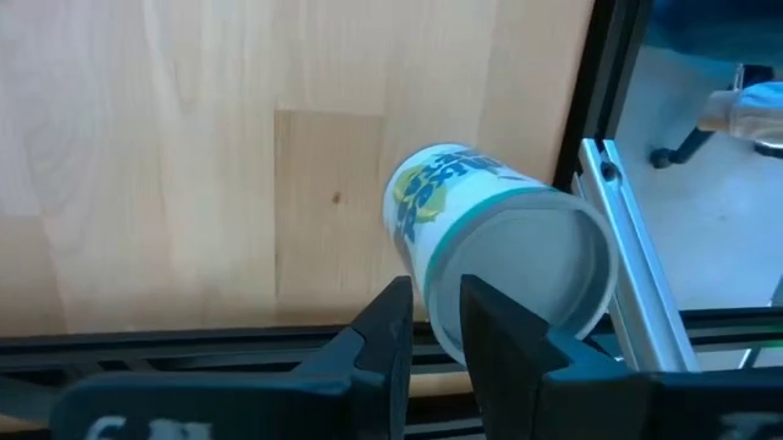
sideways and up-down gripper shift to the white-and-teal can: 1.6cm right; 1.5cm up
